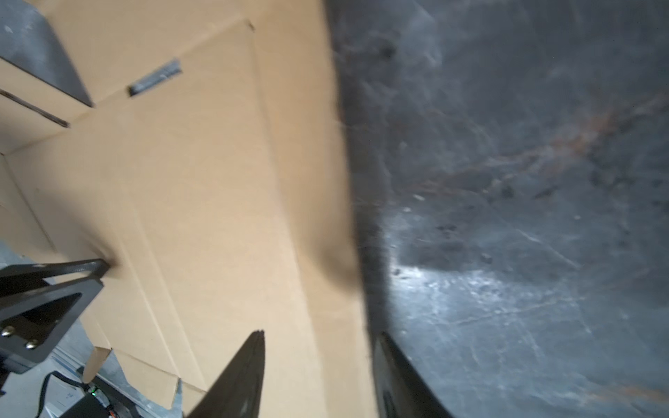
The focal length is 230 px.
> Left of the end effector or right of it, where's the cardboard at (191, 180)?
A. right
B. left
B.
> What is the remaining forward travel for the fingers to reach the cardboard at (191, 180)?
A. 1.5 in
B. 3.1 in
B.
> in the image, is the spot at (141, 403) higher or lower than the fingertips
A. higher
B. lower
B.
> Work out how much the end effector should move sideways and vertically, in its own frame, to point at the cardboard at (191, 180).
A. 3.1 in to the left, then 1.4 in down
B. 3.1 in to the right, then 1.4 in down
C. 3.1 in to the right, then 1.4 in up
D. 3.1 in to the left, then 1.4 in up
D.
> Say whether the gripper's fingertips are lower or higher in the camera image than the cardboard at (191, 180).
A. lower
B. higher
A.
